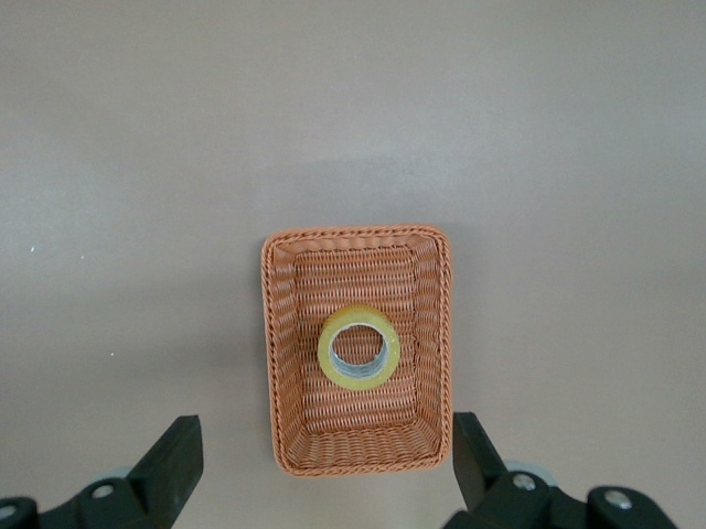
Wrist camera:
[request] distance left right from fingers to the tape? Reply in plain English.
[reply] 3.3 cm to the right, roughly.
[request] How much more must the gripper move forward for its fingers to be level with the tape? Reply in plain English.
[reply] Roughly 41.4 cm ahead of the tips.
